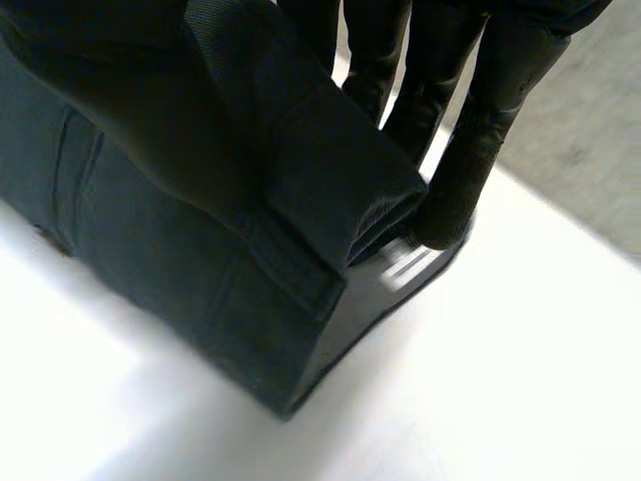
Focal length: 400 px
[request] If I'm looking through this camera, how far away is point (550, 376) in cm? Roughly is fine.
[reply] Approx. 28 cm.
[request] Camera distance of point (188, 393) in cm? Roughly is fine.
[reply] Approx. 18 cm.
[request] Depth of point (625, 161) minus depth of point (383, 330) in cm? Roughly is fine.
[reply] Approx. 28 cm.
[request] Say how far point (391, 297) is from point (550, 376). I need it in cm. Roughly is fine.
[reply] Approx. 13 cm.
[request] depth of point (244, 450)
I need it in cm. Roughly is fine.
[reply] Approx. 17 cm.
